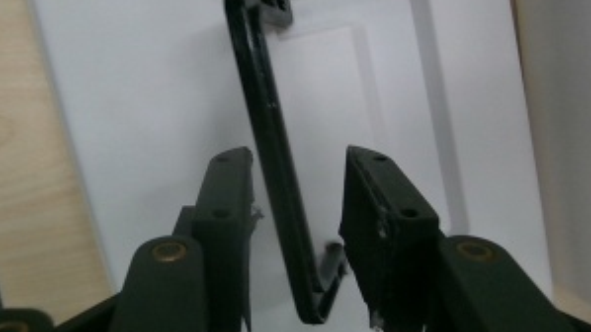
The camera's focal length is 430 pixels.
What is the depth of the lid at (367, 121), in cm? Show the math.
Actual span ≈ 17.9 cm
Opposite edges: (80, 168), (523, 97)
Apparent span = √((523 − 80)² + (168 − 97)²) = 449 px
Depth = focal length × actual span / apparent span = 430 × 17.9 / 449 = 17.1 cm
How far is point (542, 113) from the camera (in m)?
0.18
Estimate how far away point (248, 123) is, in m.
0.16
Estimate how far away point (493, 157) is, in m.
0.18
